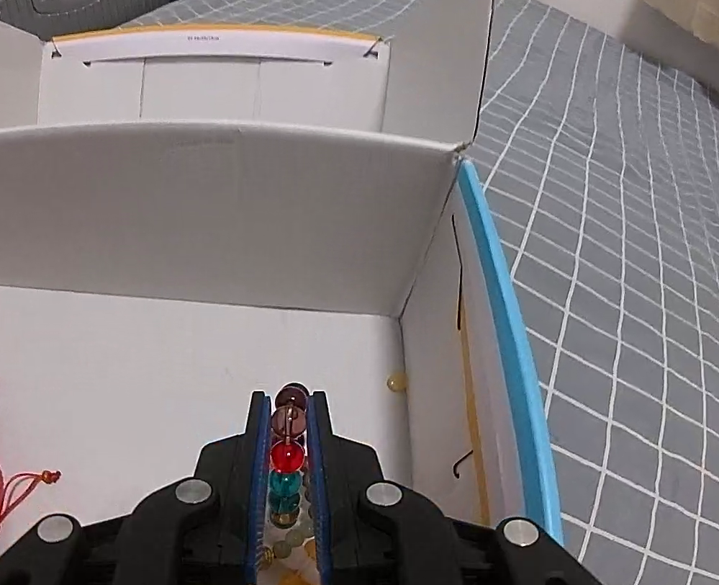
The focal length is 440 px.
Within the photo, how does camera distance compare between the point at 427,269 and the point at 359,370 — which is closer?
the point at 427,269

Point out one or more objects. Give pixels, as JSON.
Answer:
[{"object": "bed", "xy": [676, 261]}, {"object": "multicoloured bead bracelet", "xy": [286, 463]}]

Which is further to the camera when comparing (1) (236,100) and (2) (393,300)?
(1) (236,100)

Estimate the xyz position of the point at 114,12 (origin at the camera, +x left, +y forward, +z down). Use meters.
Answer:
(0.430, 0.608, -0.528)

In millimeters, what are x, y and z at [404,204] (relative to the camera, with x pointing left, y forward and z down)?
(-21, 197, -39)

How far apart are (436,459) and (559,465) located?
3.88 inches

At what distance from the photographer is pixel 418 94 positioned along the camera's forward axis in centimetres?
26.6

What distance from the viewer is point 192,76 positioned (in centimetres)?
34.8

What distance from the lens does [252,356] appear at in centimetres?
23.3

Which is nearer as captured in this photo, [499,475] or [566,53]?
[499,475]

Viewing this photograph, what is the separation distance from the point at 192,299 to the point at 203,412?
7.0cm

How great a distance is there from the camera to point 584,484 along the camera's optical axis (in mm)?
216

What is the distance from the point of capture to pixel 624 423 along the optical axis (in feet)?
0.809

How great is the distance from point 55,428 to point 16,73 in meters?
0.325

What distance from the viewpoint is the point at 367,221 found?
0.203m

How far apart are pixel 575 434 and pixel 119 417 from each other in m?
0.258

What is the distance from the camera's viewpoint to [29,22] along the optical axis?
1.520ft

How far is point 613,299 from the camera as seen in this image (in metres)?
0.323
